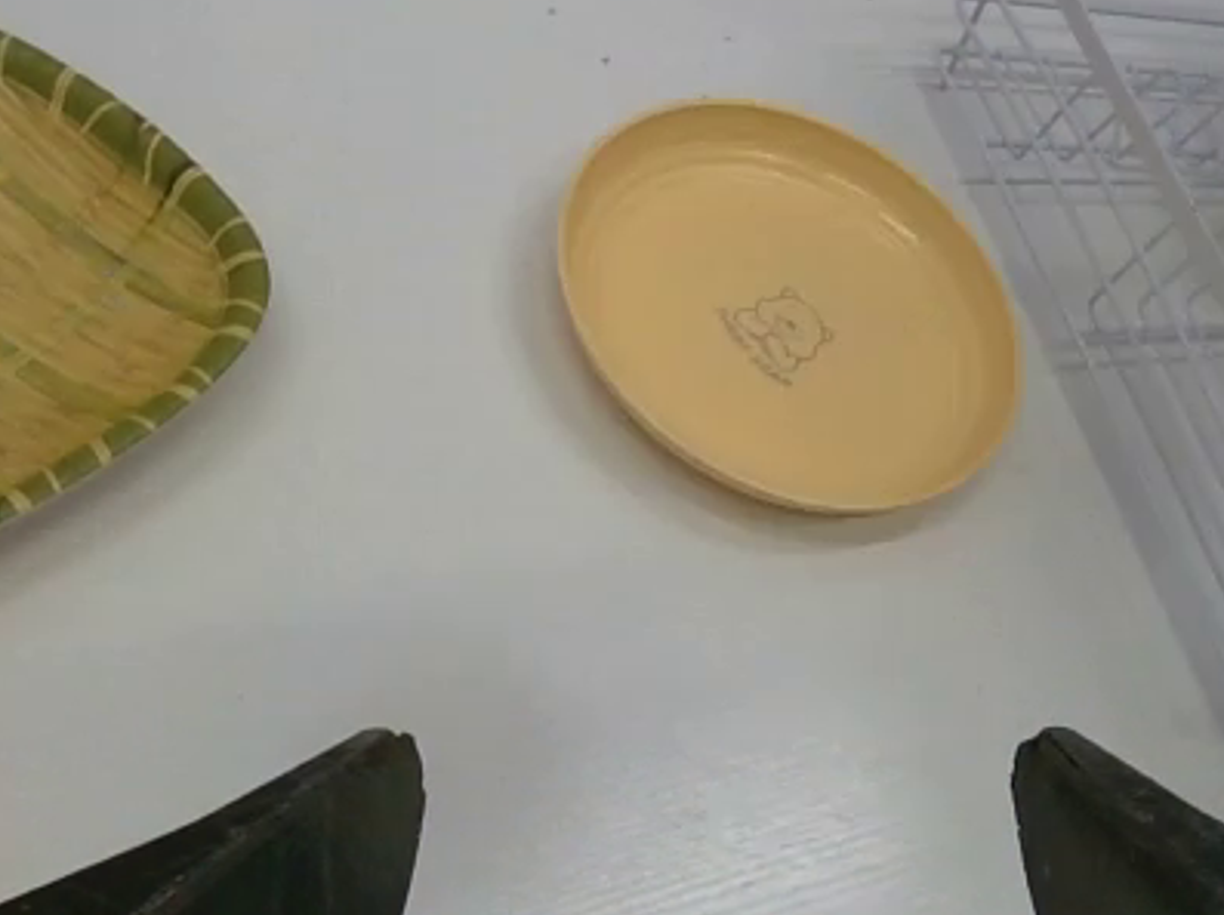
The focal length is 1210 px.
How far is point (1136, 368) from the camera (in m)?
0.572
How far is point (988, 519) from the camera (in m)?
0.497
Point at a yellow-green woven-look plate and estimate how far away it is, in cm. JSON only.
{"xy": [10, 275], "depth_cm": 37.7}
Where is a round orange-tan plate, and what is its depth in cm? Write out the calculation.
Location: (787, 306)
Endpoints: (579, 171), (995, 448)
Size in the image = √((995 − 579)² + (448 − 171)²) = 500 px
Real size ≈ 19.8 cm
Depth = focal length × real size ÷ size in the image = 1210 × 19.8 ÷ 500 = 47.9 cm
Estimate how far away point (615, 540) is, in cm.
42.7
